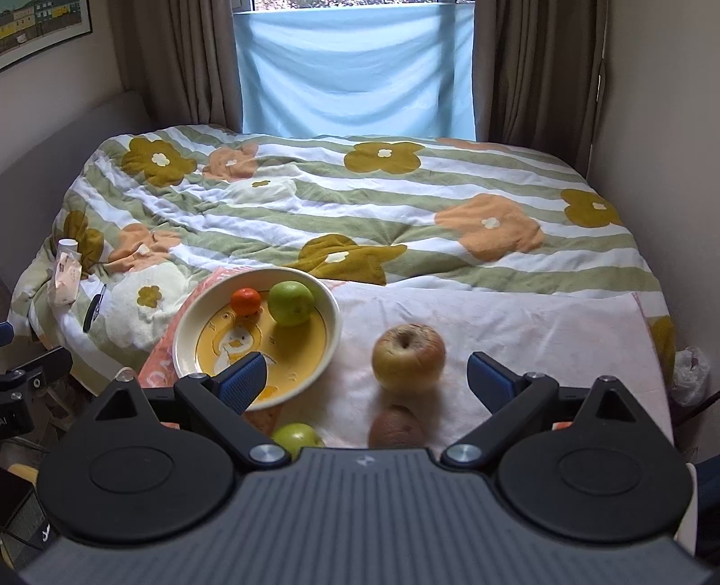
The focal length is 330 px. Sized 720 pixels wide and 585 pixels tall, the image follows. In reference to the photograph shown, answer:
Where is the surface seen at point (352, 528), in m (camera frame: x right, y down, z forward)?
(-0.002, 0.037, 0.039)

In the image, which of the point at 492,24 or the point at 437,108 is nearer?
the point at 492,24

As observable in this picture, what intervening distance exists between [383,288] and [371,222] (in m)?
0.443

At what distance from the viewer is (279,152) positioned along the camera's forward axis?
3.826 ft

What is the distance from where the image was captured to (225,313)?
0.417m

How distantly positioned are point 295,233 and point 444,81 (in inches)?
42.48

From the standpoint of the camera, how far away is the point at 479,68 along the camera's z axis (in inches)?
45.49

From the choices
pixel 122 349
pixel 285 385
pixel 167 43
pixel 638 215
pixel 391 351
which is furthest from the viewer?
pixel 167 43

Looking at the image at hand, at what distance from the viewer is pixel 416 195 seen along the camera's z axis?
962 mm

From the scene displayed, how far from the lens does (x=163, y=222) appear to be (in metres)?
0.960

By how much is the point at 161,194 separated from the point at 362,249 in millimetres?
797

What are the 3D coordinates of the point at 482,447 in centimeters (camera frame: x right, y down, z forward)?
(2.4, 3.5, 5.9)

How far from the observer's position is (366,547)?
0.036 meters

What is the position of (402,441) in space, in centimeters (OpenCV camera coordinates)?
(3.4, 14.3, 26.4)

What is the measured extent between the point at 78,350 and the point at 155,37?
1428mm

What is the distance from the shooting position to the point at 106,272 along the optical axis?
0.797 metres

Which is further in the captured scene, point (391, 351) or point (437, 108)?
point (437, 108)

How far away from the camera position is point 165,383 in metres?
0.345

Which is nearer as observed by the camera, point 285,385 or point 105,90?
point 285,385

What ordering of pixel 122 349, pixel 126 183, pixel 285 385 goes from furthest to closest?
pixel 126 183
pixel 122 349
pixel 285 385

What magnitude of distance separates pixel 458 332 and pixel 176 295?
2.199 feet

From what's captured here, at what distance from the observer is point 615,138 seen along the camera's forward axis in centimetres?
96.4

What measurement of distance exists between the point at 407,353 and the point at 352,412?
0.087 m
